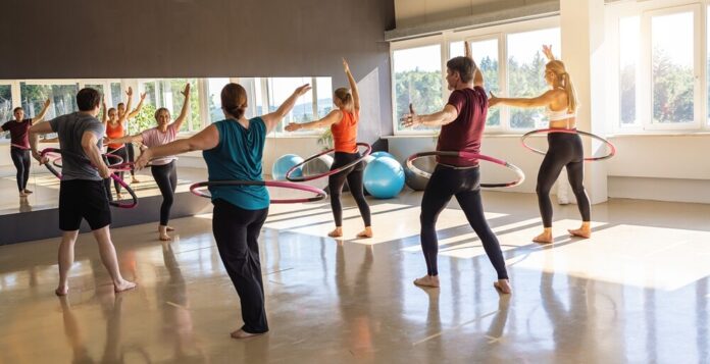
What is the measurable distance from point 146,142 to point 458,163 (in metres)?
3.88

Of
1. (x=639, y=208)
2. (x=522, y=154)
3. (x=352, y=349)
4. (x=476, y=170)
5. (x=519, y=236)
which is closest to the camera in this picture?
(x=352, y=349)

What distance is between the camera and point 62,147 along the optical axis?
508 cm

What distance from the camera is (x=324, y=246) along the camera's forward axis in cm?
694

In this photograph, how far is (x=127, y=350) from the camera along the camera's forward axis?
4078 millimetres

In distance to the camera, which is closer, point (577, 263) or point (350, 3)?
point (577, 263)

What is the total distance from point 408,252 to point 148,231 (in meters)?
3.40

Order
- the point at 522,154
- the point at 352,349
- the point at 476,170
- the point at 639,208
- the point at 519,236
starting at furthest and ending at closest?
the point at 522,154
the point at 639,208
the point at 519,236
the point at 476,170
the point at 352,349

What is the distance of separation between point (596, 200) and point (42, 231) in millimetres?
6644

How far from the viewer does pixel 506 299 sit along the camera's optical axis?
15.5 feet

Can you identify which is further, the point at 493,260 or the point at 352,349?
the point at 493,260

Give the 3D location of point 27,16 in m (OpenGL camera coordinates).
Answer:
(-3.57, 1.80, -7.78)

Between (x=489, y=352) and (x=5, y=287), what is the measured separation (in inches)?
164

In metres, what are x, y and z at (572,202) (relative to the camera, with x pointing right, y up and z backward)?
(2.77, -0.26, -9.08)

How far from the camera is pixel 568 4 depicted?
887cm

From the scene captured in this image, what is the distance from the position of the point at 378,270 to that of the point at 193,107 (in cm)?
458

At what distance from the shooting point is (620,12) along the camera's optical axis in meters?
9.34

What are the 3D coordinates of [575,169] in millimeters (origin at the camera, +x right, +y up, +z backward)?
(2019, 112, -6531)

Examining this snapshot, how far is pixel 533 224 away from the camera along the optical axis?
24.9 feet

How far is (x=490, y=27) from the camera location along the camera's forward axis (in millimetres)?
10914

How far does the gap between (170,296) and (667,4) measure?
7.10m

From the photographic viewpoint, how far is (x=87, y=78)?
827cm

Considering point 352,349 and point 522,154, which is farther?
point 522,154
